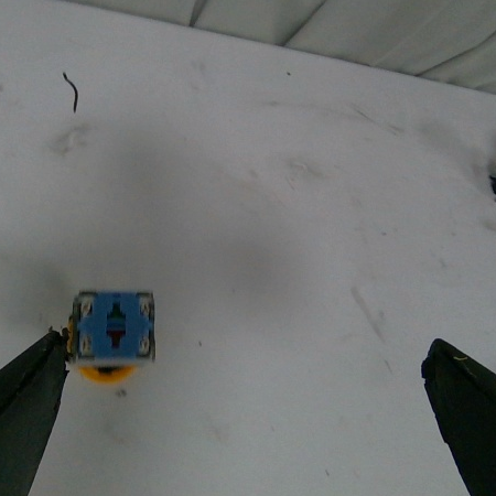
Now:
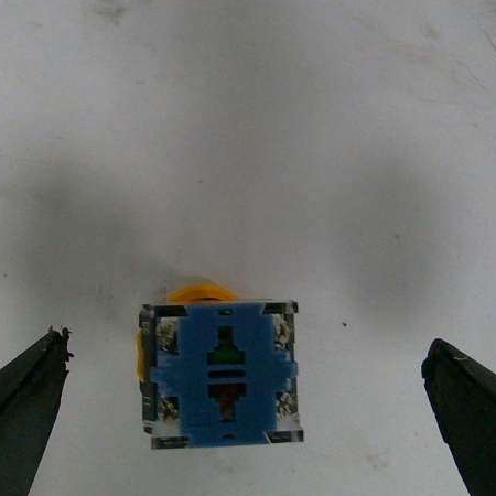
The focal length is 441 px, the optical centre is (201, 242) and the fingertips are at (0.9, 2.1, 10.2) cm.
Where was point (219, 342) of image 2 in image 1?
[113, 310]
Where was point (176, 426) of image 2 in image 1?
[89, 349]
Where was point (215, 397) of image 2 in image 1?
[110, 336]
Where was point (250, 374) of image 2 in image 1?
[128, 325]
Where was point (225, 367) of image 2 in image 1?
[115, 322]
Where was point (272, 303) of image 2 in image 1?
[140, 292]
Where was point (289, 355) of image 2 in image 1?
[148, 318]
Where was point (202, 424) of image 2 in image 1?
[102, 348]
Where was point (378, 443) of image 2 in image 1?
[222, 421]
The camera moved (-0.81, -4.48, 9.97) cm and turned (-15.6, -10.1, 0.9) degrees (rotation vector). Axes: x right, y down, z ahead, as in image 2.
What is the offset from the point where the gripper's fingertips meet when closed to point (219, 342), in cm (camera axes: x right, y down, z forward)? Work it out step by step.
Same point in image 1: (113, 310)
Lens distortion: small
With the camera's turn undone = (113, 310) rotated by (15.6, 10.1, -0.9) degrees = (193, 189)
Disparity in y = 189 - 342 = -153 px
Pixels from centre = 189 - 242 = -53 px
Depth = (focal length * move down - pixels from centre * move ahead) / disparity = (441 * (-4.48) - (-53) * 9.97) / (-153) = (-1975.68 - (-528.41)) / (-153) = -1447.27 / (-153) = 9.5 cm
Right of the camera = (x - centre x) * depth / focal length = (219 - 201) * 9.5 / 441 = 0.4 cm
Down from the camera = (y - centre y) * depth / focal length = (342 - 242) * 9.5 / 441 = 2.2 cm
Offset = (right, down, depth) - fingertips = (0.4, 2.2, 9.5) - (0.9, 2.1, 10.2) = (-0.5, 0.1, -0.7) cm
If I closed now, would that point be between the fingertips? yes
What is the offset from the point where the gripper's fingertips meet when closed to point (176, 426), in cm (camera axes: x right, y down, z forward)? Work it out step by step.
Same point in image 1: (89, 349)
Lens distortion: small
With the camera's turn undone = (89, 349) rotated by (15.6, 10.1, -0.9) degrees = (172, 226)
Disparity in y = 226 - 426 = -200 px
Pixels from centre = 226 - 242 = -16 px
Depth = (focal length * move down - pixels from centre * move ahead) / disparity = (441 * (-4.48) - (-16) * 9.97) / (-200) = (-1975.68 - (-159.52)) / (-200) = -1816.16 / (-200) = 9.1 cm
Right of the camera = (x - centre x) * depth / focal length = (176 - 201) * 9.1 / 441 = -0.5 cm
Down from the camera = (y - centre y) * depth / focal length = (426 - 242) * 9.1 / 441 = 3.8 cm
Offset = (right, down, depth) - fingertips = (-0.5, 3.8, 9.1) - (0.9, 2.1, 10.2) = (-1.4, 1.7, -1.1) cm
If I closed now, would that point be between the fingertips? yes
